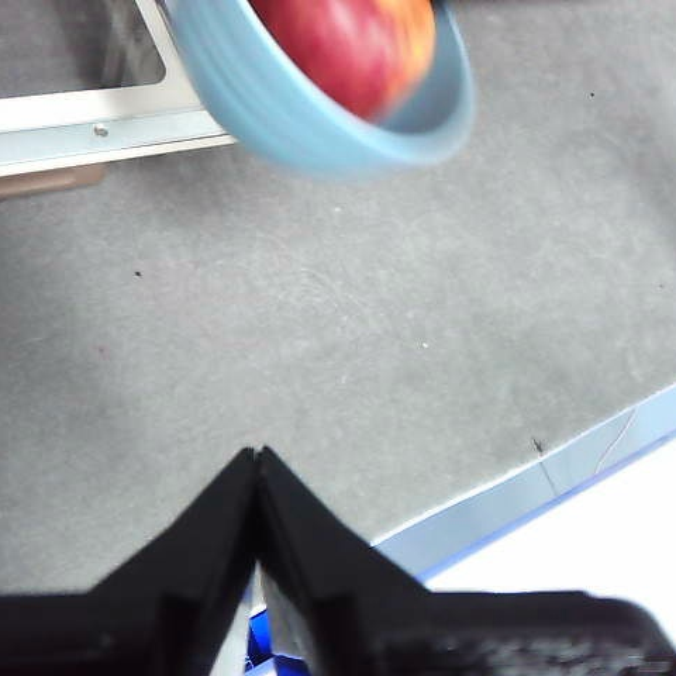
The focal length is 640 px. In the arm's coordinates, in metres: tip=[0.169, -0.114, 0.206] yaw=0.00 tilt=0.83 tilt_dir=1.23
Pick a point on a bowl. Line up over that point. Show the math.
Bowl: at (316, 119)
Spot straight below the gripper: (112, 568)
Offset right in the image ~ 0.034 m
Offset up in the image ~ 0.133 m
Image right, in the arm's axes = (cos(yaw), sin(yaw)) = (cos(0.00), sin(0.00)) = (1.000, 0.000)
Image up, in the arm's axes = (-sin(yaw), cos(yaw)) = (0.000, 1.000)
Move = offset right * image right + offset up * image up = 0.034 * (1.000, 0.000) + 0.133 * (0.000, 1.000) = (0.034, 0.133) m
Target = tip + move = (0.169, -0.114) + (0.034, 0.133) = (0.203, 0.019) m
Distance to move = sqrt(0.034**2 + 0.133**2) = 0.137 m
Lined up before moving (within 0.02 m)? 0.137 >= 0.02, so no
